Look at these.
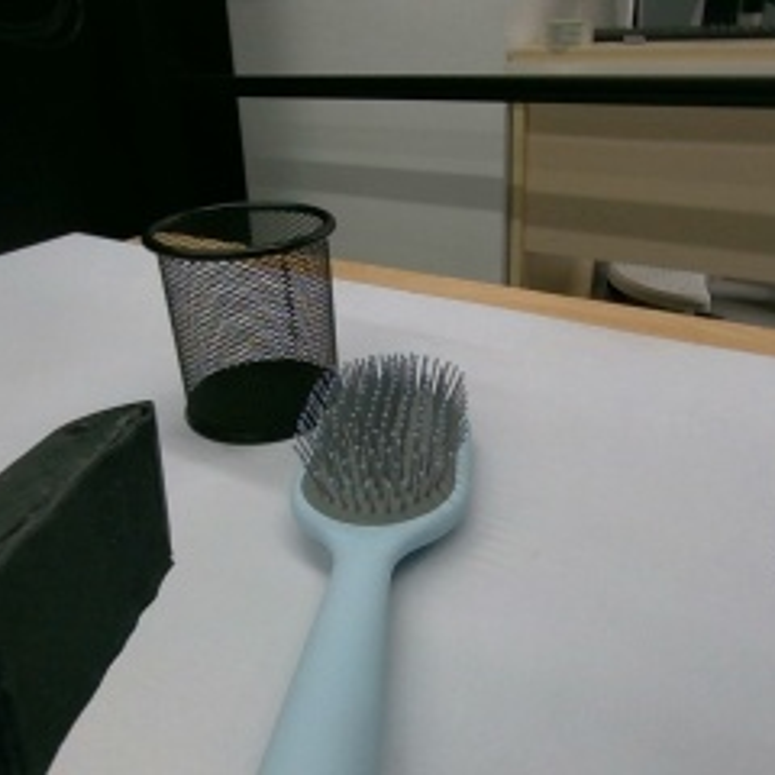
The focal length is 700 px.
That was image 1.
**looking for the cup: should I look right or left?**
Left.

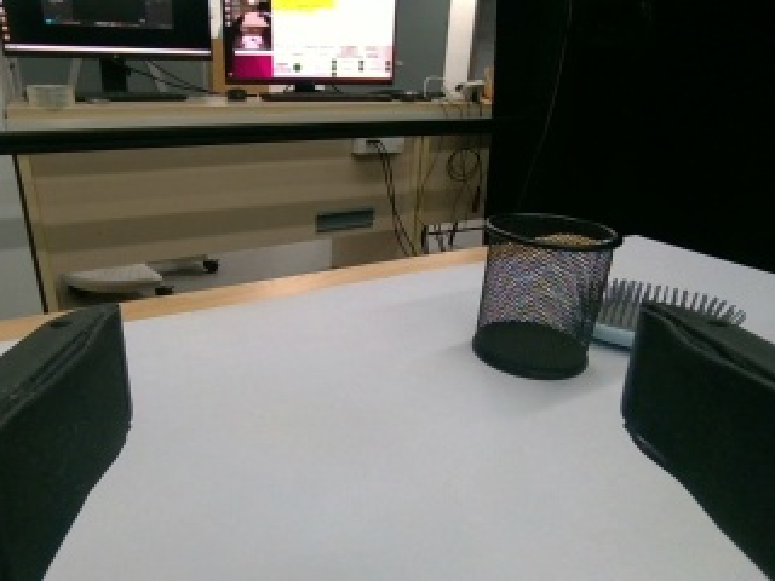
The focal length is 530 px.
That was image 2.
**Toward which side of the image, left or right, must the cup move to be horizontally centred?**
Left.

